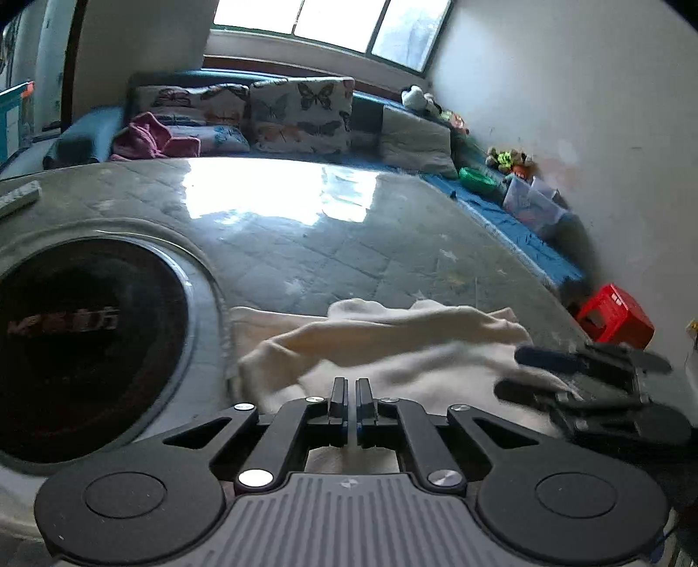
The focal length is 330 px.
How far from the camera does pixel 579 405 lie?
0.153m

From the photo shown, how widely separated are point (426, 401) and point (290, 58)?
257.1 centimetres

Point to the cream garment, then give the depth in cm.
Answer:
(392,344), 23.5 cm

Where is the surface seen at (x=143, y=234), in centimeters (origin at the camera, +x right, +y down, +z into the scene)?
(-20.8, -7.3, 27.2)

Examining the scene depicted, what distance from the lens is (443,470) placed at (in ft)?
0.210

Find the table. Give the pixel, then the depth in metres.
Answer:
[305, 244], 0.333 metres

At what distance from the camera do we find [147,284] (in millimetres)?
232

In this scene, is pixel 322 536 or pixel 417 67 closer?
pixel 322 536

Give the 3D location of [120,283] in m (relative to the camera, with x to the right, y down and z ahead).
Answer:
(-0.193, -0.020, 0.222)

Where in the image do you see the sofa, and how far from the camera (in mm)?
[271, 114], 1457 mm

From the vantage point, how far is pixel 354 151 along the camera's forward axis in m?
1.860

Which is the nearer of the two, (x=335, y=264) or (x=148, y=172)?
(x=335, y=264)

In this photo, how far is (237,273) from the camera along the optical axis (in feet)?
0.888

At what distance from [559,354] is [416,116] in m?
2.141

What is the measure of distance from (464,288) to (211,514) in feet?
1.190

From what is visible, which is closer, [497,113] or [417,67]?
[497,113]

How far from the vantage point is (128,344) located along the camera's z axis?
188 millimetres

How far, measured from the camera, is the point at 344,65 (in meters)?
2.054

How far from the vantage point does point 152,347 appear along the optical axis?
0.639ft

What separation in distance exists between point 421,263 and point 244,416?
323 millimetres
